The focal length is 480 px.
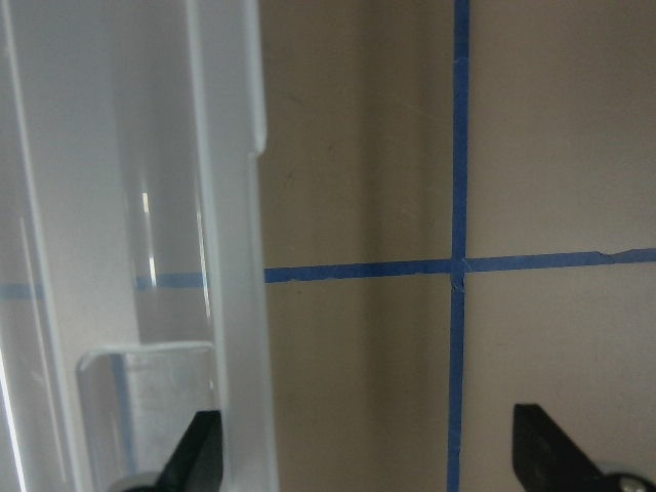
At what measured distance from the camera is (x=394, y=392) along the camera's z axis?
0.342 m

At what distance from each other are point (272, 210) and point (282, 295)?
58 millimetres

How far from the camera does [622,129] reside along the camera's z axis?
318mm

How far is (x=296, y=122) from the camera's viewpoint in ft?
0.991

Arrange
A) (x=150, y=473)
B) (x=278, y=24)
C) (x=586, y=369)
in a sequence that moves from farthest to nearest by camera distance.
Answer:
(x=586, y=369), (x=150, y=473), (x=278, y=24)

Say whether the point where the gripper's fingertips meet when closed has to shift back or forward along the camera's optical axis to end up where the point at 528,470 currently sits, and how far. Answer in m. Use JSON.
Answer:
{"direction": "back", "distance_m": 0.026}

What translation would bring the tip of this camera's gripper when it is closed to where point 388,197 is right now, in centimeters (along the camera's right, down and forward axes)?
(2.7, -9.1, 15.5)

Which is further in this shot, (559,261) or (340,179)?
(559,261)

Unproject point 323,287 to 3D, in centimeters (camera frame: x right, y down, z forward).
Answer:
(-0.4, 2.7, 32.3)

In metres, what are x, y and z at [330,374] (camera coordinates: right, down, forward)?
(0.001, 0.089, 0.335)

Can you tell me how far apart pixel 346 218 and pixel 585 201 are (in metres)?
0.165

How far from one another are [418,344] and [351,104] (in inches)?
6.73

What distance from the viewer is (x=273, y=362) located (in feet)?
1.084

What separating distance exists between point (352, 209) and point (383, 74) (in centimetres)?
8.8

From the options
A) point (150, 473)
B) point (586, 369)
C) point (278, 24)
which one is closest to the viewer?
point (278, 24)

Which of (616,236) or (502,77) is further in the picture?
(616,236)

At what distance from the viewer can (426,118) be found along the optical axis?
1.010 feet

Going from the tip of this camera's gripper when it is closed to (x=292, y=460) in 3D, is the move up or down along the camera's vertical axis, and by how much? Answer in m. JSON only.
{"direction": "down", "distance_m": 0.097}

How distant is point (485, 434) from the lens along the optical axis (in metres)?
0.354

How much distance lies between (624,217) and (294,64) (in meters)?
0.248

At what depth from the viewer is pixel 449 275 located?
0.329m

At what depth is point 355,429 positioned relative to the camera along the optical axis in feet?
1.131

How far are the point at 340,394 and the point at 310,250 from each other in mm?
106

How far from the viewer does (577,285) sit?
1.106 ft

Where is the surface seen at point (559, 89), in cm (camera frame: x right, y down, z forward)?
(15.0, -10.3, 31.0)

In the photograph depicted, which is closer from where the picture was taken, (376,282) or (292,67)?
(292,67)

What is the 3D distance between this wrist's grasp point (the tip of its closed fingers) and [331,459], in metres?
0.211
